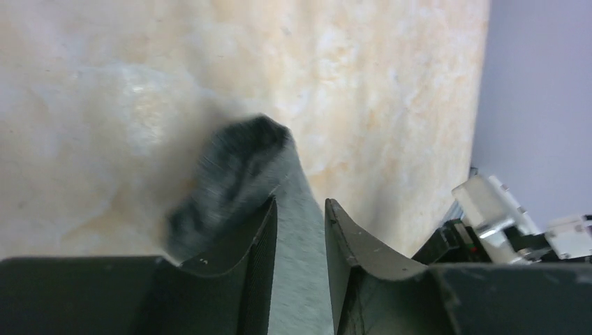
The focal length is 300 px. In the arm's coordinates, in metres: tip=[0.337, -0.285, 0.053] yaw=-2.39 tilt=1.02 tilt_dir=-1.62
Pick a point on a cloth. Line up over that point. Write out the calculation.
Cloth: pixel (249, 169)
Going straight down, the gripper lands at: (272, 197)
Gap right in the picture ~ -0.011 m
Gap up in the picture ~ 0.017 m
Picture right, in the arm's axes = (cos(yaw), sin(yaw)) = (cos(-2.39), sin(-2.39)) = (-0.731, -0.683)
Picture up, in the arm's axes = (-sin(yaw), cos(yaw)) = (0.683, -0.731)
Move = gap right * picture right + gap up * picture up = -0.011 * (-0.731, -0.683) + 0.017 * (0.683, -0.731) = (0.020, -0.005) m
Target = tip + move = (0.337, -0.285) + (0.020, -0.005) = (0.357, -0.290) m
Distance to move = sqrt(0.020**2 + (-0.005)**2) = 0.021 m
Lined up before moving (within 0.02 m)? 0.021 >= 0.02, so no
